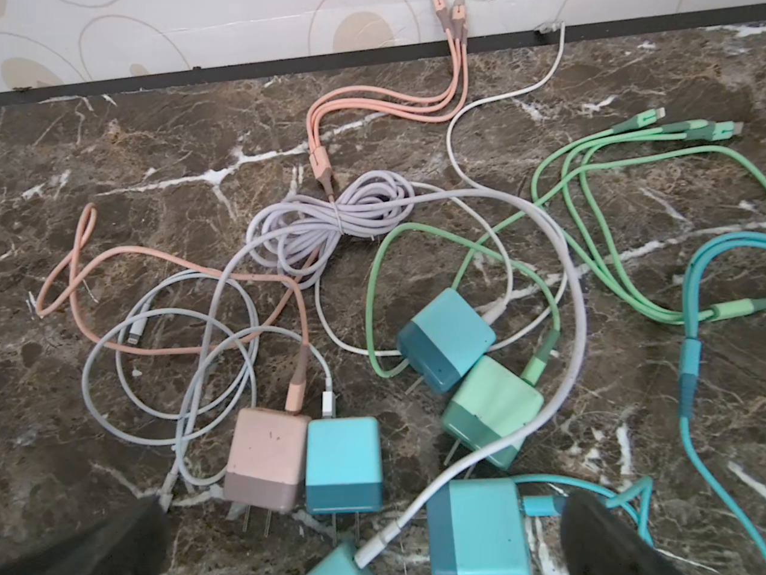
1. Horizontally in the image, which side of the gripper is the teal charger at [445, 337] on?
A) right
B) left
A
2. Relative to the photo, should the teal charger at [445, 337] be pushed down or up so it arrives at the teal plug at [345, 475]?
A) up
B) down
B
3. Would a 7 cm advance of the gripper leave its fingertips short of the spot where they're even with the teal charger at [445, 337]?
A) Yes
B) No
A
